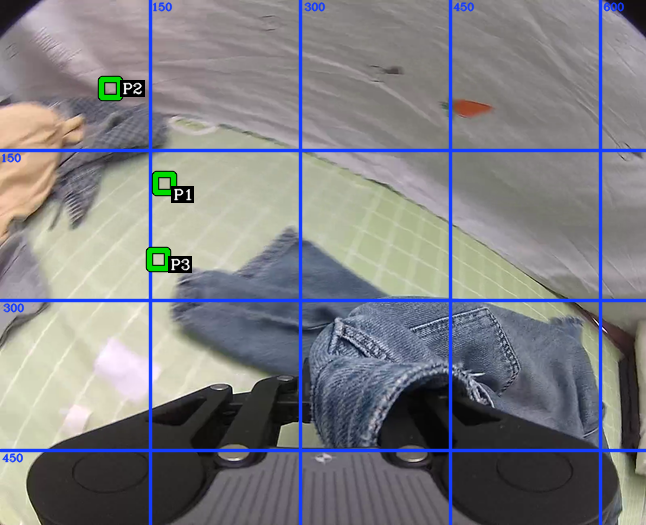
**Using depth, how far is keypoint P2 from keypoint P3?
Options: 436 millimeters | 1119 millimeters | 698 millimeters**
436 millimeters

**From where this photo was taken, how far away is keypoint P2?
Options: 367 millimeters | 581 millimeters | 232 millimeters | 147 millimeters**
367 millimeters

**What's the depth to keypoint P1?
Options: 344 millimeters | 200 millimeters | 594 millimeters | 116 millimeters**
344 millimeters

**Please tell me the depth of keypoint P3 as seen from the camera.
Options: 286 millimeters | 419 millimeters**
286 millimeters

